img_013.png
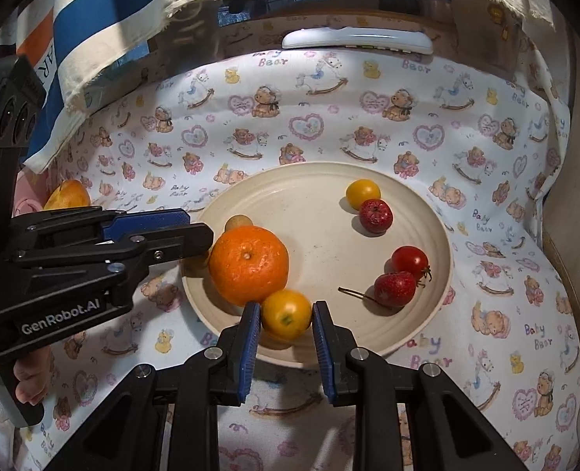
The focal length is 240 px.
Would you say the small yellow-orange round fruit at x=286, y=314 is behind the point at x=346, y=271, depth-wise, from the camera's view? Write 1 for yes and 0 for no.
0
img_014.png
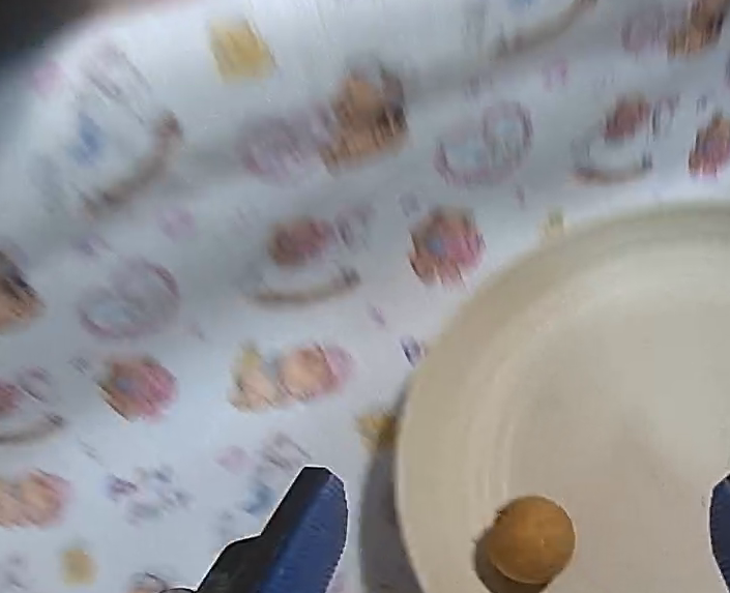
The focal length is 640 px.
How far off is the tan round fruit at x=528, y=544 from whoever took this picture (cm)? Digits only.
15.2
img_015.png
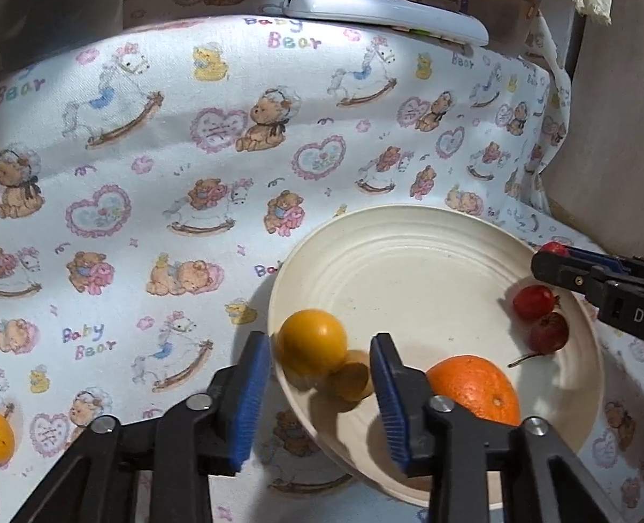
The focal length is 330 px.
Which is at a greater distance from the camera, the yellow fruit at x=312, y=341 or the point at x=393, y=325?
point at x=393, y=325
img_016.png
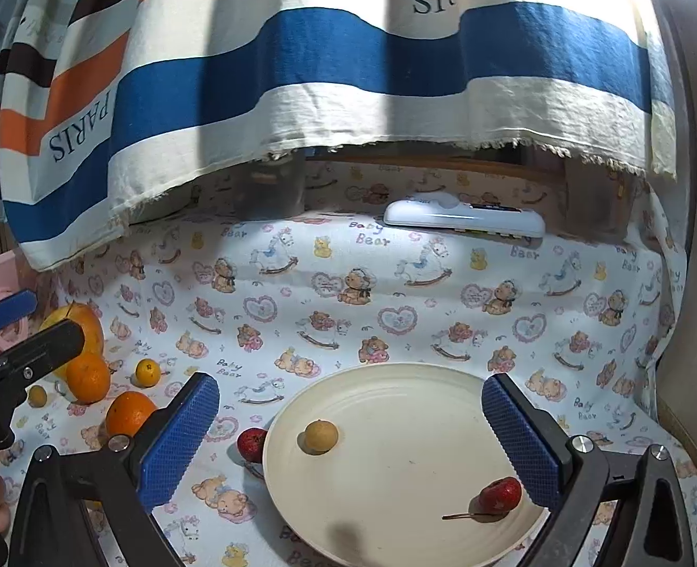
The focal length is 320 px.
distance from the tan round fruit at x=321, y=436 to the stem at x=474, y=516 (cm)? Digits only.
11.5
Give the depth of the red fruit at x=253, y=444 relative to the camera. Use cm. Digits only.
19.0
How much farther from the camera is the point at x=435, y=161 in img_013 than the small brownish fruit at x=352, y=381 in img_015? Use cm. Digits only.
9.4
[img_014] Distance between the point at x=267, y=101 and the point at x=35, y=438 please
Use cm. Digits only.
16.4
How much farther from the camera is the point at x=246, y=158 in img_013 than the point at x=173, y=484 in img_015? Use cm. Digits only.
22.7
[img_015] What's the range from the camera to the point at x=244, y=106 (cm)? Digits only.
14.2
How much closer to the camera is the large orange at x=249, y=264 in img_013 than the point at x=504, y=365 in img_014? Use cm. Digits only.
7.5
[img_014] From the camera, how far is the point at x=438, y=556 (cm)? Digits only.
15.7
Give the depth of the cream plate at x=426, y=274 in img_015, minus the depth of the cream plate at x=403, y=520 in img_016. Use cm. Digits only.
5.7
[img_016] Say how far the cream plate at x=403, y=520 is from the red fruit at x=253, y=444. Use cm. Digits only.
11.0
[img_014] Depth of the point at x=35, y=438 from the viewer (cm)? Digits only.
23.1
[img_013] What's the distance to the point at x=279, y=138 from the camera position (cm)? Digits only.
25.0
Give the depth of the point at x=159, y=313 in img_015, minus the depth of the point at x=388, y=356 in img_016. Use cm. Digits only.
-13.5
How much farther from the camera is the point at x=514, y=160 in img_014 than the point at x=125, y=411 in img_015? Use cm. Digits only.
9.6
